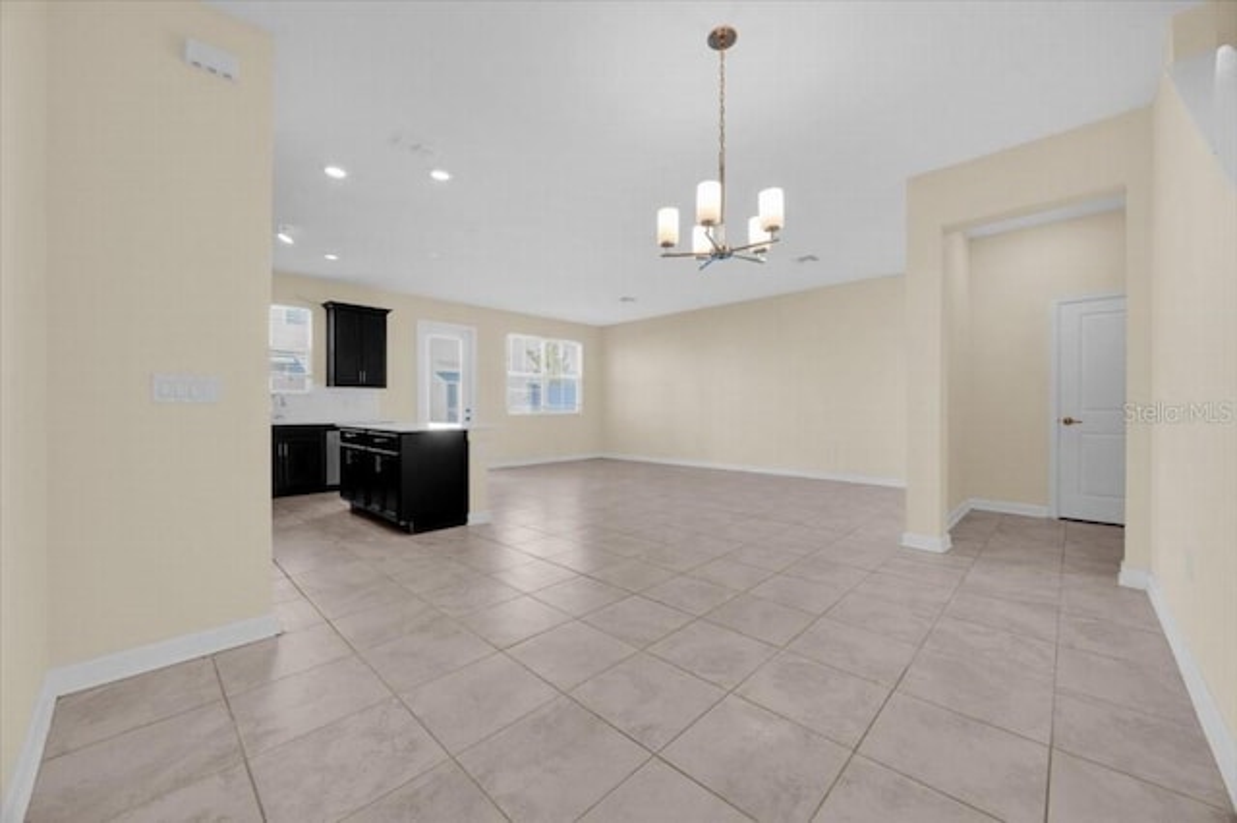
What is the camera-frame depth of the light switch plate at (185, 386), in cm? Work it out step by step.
Opposite edges: (151, 388), (220, 388)
Actual size parallel to the image plane ≈ 29.6 cm
Apparent size = 220 − 151 = 69 px
Focal length ≈ 480 px
Depth = focal length × actual size ÷ apparent size = 480 × 29.6 ÷ 69 = 205.9 cm
